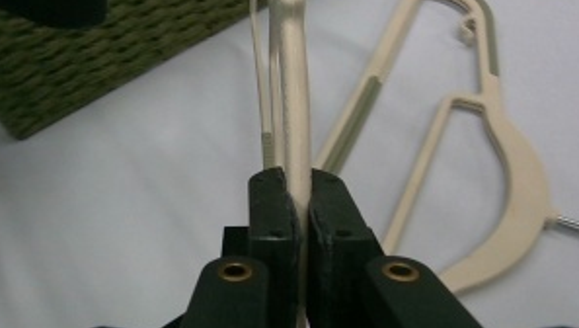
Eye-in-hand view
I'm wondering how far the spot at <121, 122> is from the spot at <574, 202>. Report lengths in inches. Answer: 11.9 inches.
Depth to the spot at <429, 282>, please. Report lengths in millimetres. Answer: 71 millimetres.
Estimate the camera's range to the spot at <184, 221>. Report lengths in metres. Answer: 0.258 metres.
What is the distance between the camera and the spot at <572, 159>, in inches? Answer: 10.3 inches.
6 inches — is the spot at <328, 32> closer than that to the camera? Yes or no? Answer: No.
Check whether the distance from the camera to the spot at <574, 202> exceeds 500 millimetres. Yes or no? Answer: No.
